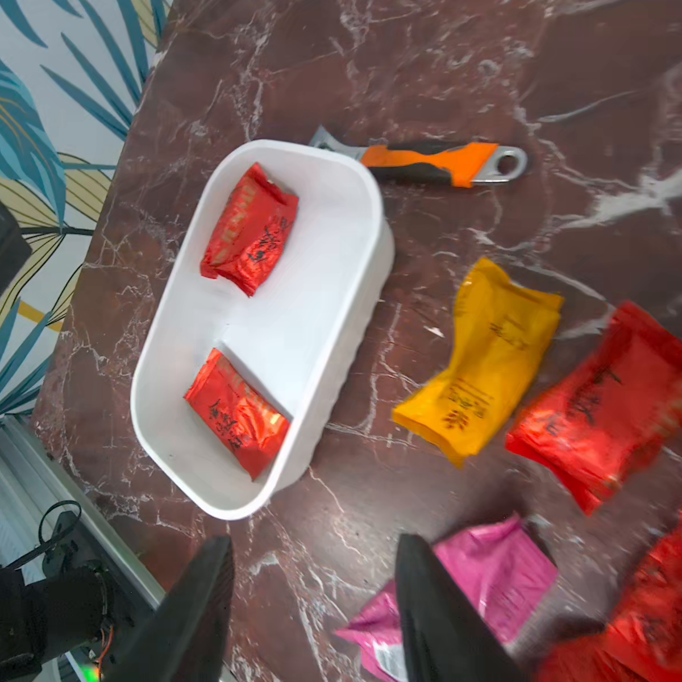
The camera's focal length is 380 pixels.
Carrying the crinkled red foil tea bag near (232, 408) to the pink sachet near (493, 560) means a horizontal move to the right in the frame.
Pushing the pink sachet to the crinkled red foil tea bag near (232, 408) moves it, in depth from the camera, farther
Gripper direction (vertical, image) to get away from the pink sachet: up.
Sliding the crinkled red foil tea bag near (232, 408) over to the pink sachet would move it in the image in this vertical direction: down.
